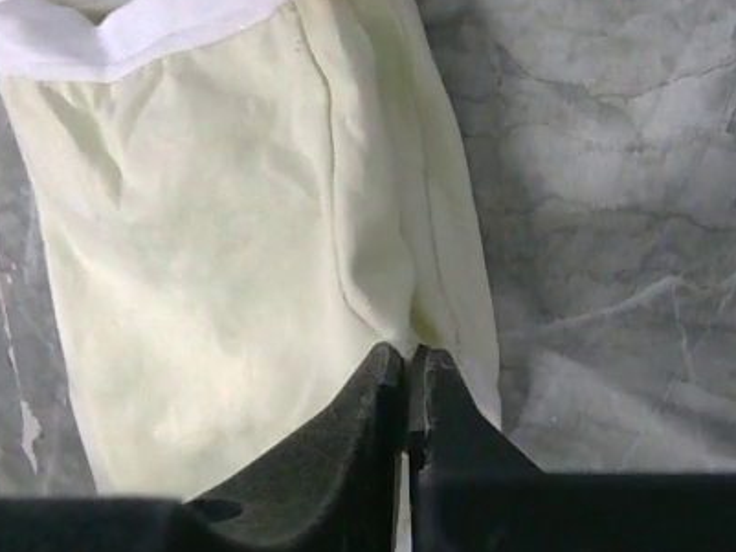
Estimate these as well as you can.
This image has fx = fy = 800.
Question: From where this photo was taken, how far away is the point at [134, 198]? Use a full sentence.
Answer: The range from the camera to the point at [134, 198] is 198 mm.

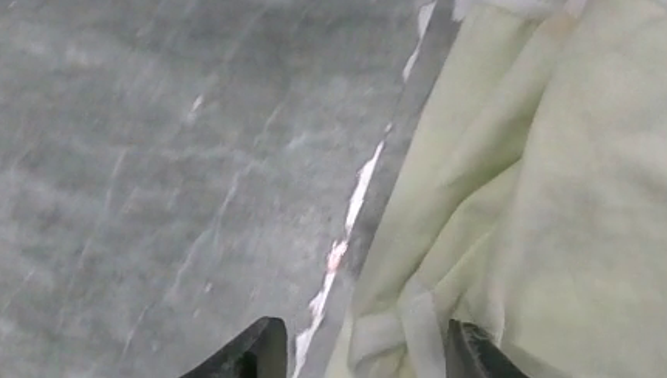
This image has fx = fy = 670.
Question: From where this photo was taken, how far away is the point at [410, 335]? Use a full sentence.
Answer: The range from the camera to the point at [410, 335] is 152 mm.

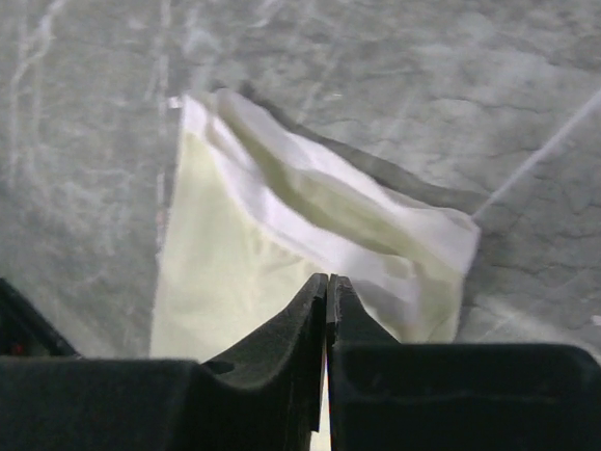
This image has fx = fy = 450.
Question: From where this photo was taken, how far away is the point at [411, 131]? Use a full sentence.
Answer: The range from the camera to the point at [411, 131] is 151 mm.

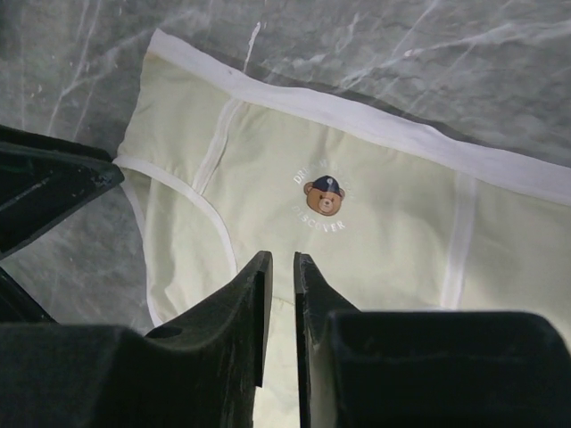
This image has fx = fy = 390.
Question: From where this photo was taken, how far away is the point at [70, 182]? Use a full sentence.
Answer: The range from the camera to the point at [70, 182] is 241 mm.

